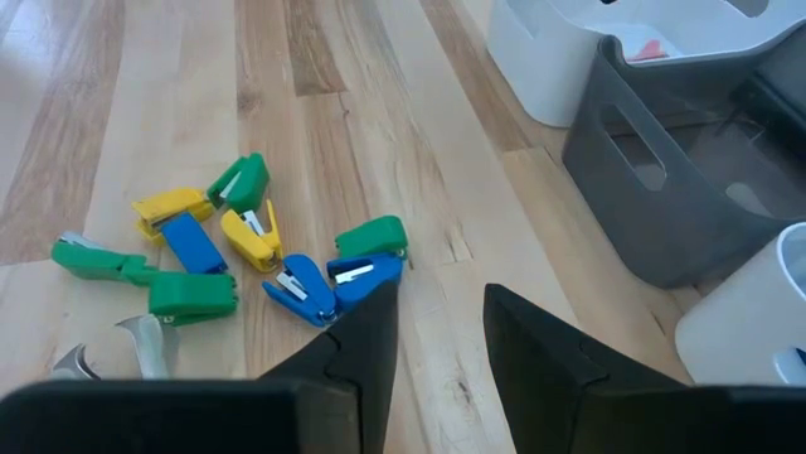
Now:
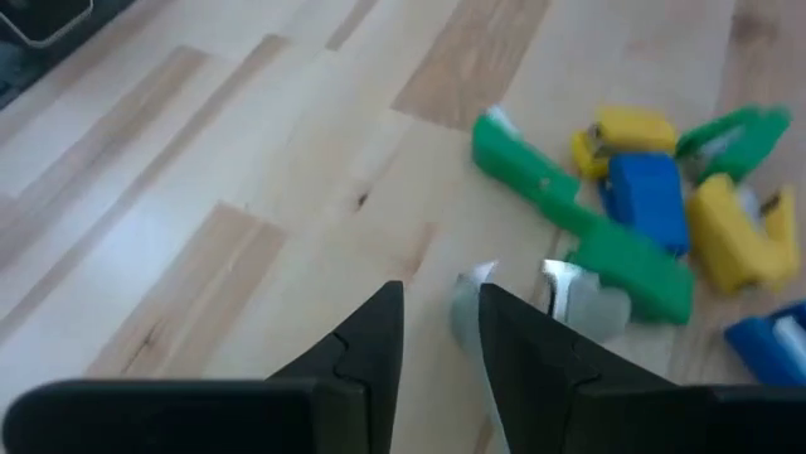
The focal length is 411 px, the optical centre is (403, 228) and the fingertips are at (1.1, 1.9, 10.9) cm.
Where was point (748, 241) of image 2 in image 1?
[253, 242]
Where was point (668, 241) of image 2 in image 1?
[208, 266]
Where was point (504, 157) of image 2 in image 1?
[84, 264]
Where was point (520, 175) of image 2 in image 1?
[105, 270]
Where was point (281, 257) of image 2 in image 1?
out of view
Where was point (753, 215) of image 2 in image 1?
[255, 223]
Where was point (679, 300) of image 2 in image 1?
[222, 298]
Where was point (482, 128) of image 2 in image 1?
[59, 251]
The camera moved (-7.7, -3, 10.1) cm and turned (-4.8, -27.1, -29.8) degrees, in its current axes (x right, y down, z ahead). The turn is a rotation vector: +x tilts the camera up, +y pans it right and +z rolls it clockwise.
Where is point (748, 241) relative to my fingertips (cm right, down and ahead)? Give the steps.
Same point in image 1: (253, 242)
Lens distortion: small
Corrected for the turn = (253, 242) rotated by (4.8, 27.1, 29.8) degrees = (466, 185)
Shift in x = 466 - 748 = -282 px
Pixels from centre = 466 - 403 = 63 px
Depth = (focal length * move right - pixels from centre * move ahead) / shift = (411 * (-7.7) - 63 * 10.1) / (-282) = (-3164.7 - 636.3) / (-282) = -3801 / (-282) = 13.5 cm
Right of the camera: about 11.5 cm
Down from the camera: about 0.4 cm
From the fingertips = (right, down, depth) - fingertips = (11.5, 0.4, 13.5) - (1.1, 1.9, 10.9) = (10.4, -1.5, 2.6) cm
Would the fingertips close on that exact spot? no
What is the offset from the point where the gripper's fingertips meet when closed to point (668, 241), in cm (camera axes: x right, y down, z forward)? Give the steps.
Same point in image 1: (208, 266)
Lens distortion: small
Corrected for the turn = (208, 266) rotated by (4.8, 27.1, 29.8) degrees = (422, 185)
Shift in x = 422 - 668 = -246 px
Pixels from centre = 422 - 403 = 19 px
Depth = (focal length * move right - pixels from centre * move ahead) / shift = (411 * (-7.7) - 19 * 10.1) / (-246) = (-3164.7 - 191.9) / (-246) = -3356.6 / (-246) = 13.6 cm
Right of the camera = (x - centre x) * depth / focal length = (668 - 403) * 13.6 / 411 = 8.8 cm
Down from the camera = (y - centre y) * depth / focal length = (241 - 228) * 13.6 / 411 = 0.4 cm
From the fingertips = (right, down, depth) - fingertips = (8.8, 0.4, 13.6) - (1.1, 1.9, 10.9) = (7.7, -1.5, 2.7) cm
Would the fingertips close on that exact spot? no
